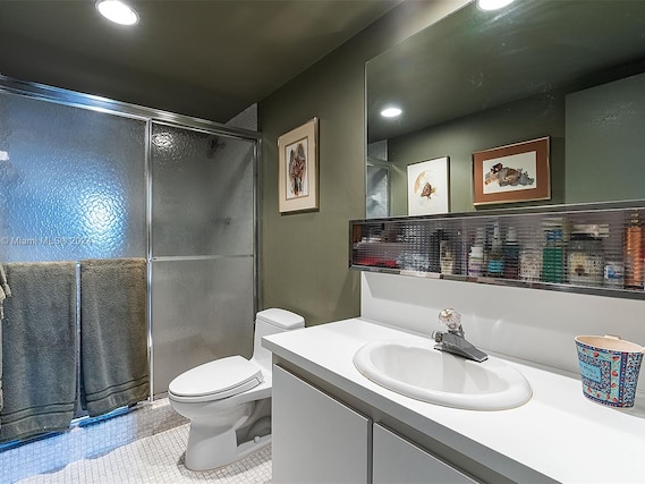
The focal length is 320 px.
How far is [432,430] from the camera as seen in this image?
27.2 inches

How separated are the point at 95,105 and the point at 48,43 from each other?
40 centimetres

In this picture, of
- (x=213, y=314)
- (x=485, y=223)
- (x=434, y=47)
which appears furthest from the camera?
(x=213, y=314)

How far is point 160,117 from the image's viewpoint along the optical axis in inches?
79.7

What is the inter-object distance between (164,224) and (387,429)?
1.84 metres

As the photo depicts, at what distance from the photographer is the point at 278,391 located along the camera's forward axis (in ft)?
3.92

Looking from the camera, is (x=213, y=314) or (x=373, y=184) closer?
(x=373, y=184)

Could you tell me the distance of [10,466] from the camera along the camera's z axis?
1.55 meters

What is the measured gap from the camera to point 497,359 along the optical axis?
41.4 inches

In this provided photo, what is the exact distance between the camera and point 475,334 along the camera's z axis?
1189 millimetres

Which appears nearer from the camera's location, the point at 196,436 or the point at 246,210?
the point at 196,436

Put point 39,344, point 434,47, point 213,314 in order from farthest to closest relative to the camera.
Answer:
point 213,314 > point 39,344 > point 434,47

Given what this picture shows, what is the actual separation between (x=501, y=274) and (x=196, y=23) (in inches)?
71.3

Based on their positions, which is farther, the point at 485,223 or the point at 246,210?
the point at 246,210

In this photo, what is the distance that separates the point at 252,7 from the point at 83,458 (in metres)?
2.47

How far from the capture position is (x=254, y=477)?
1.56 m

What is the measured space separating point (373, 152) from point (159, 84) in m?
1.70

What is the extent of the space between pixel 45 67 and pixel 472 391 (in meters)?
2.94

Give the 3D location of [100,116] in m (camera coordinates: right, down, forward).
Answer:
(-1.33, -0.75, 1.83)

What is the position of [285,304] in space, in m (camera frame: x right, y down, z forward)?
(-0.27, 0.45, 2.25)

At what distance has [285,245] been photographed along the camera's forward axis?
7.39ft

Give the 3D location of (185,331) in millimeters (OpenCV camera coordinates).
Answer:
(-953, 621, 2149)

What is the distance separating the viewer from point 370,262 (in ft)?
4.90
